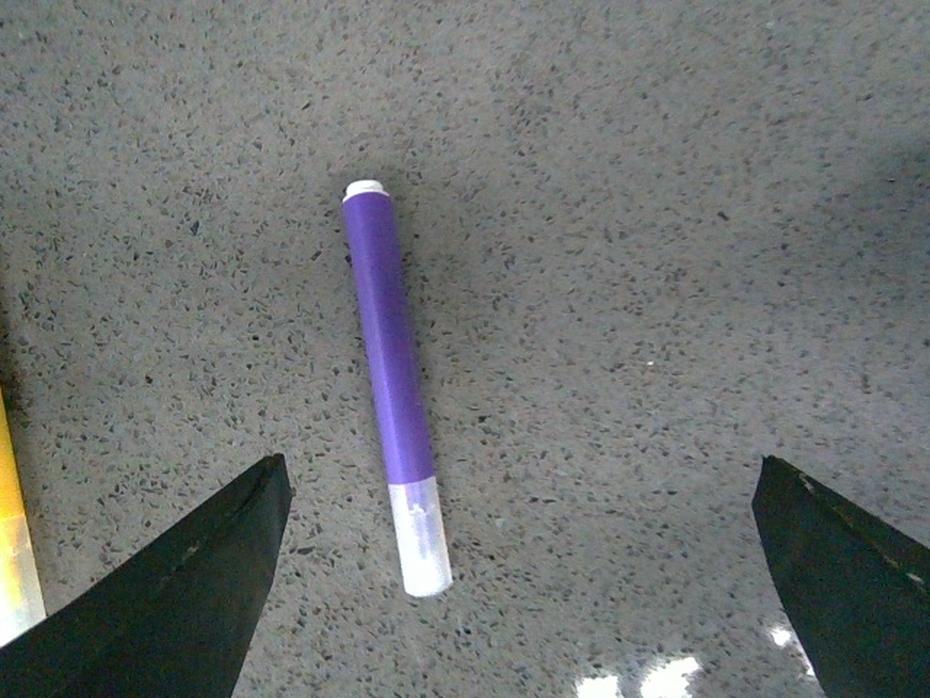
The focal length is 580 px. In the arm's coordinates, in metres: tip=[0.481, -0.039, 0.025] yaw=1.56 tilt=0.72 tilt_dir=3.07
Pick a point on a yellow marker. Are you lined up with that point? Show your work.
Yellow marker: pixel (21, 595)
Where the gripper would land if it went straight down: (471, 475)
Error right in the image: about -0.135 m
Error up in the image: about -0.038 m
Image right, in the arm's axes = (cos(yaw), sin(yaw)) = (cos(1.56), sin(1.56)) = (0.011, 1.000)
Image up, in the arm's axes = (-sin(yaw), cos(yaw)) = (-1.000, 0.011)
Move = error right * image right + error up * image up = -0.135 * (0.011, 1.000) + (-0.038) * (-1.000, 0.011) = (0.037, -0.135) m
Target = tip + move = (0.481, -0.039) + (0.037, -0.135) = (0.518, -0.174) m
Distance to move = sqrt(0.037^2 + (-0.135)^2) = 0.140 m
Lined up (within 0.02 m)? 0.140 >= 0.02, so no
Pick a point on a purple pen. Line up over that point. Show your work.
Purple pen: pixel (369, 211)
Where the gripper would land if it went straight down: (471, 475)
Error right in the image: about -0.035 m
Error up in the image: about 0.082 m
Image right, in the arm's axes = (cos(yaw), sin(yaw)) = (cos(1.56), sin(1.56)) = (0.011, 1.000)
Image up, in the arm's axes = (-sin(yaw), cos(yaw)) = (-1.000, 0.011)
Move = error right * image right + error up * image up = -0.035 * (0.011, 1.000) + 0.082 * (-1.000, 0.011) = (-0.082, -0.034) m
Target = tip + move = (0.481, -0.039) + (-0.082, -0.034) = (0.399, -0.073) m
Distance to move = sqrt((-0.082)^2 + (-0.034)^2) = 0.089 m
Already lined up (within 0.02 m)? 0.089 >= 0.02, so no
